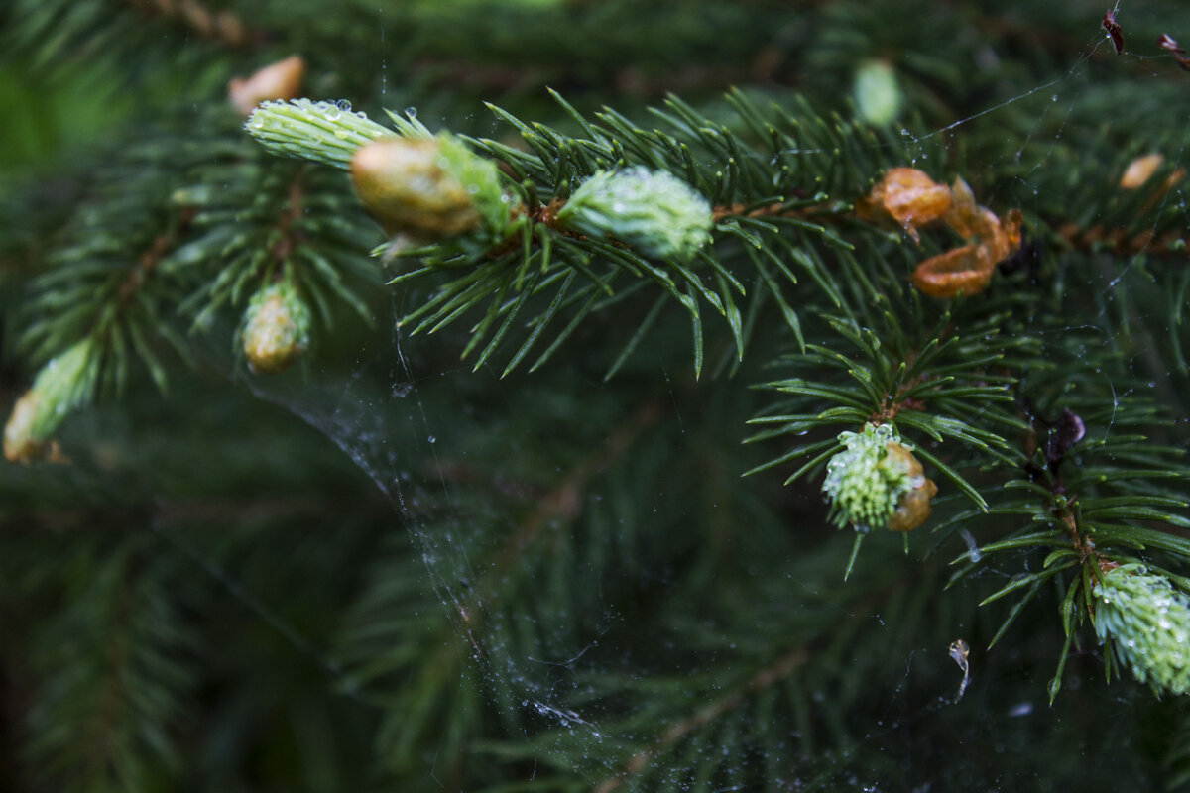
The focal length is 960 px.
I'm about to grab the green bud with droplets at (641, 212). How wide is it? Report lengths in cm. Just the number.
1

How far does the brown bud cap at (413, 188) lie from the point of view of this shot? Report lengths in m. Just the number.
0.10

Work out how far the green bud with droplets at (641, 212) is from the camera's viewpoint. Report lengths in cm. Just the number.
11

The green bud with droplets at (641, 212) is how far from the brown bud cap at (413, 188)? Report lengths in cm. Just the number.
3

